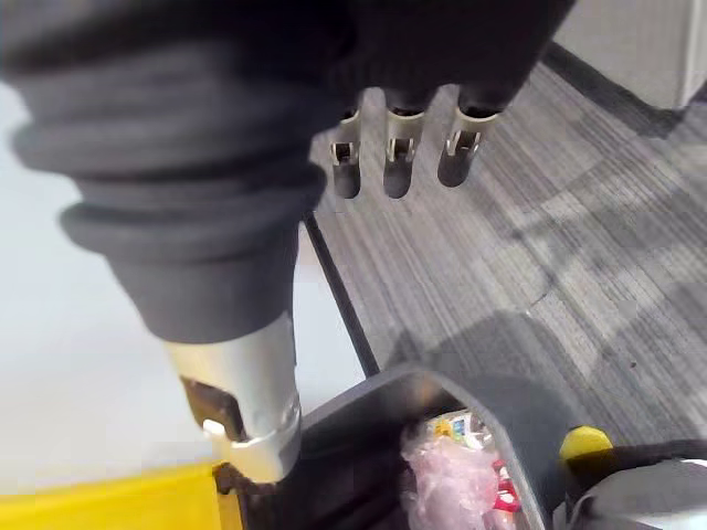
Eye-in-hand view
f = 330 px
deeper object, the point at (435, 82) vs the point at (323, 497) - the point at (323, 497)
sensor-to-point at (556, 286) distance - 54.0 centimeters
closer: the point at (446, 430) or the point at (451, 179) - the point at (451, 179)
camera-to-point at (29, 472) distance - 25.9 centimeters
distance between the point at (451, 179) and the point at (446, 430) - 39.8 centimeters
real distance the point at (29, 472) to the point at (556, 286) - 67.1 centimeters
viewer distance to the point at (669, 345) - 44.4 centimeters
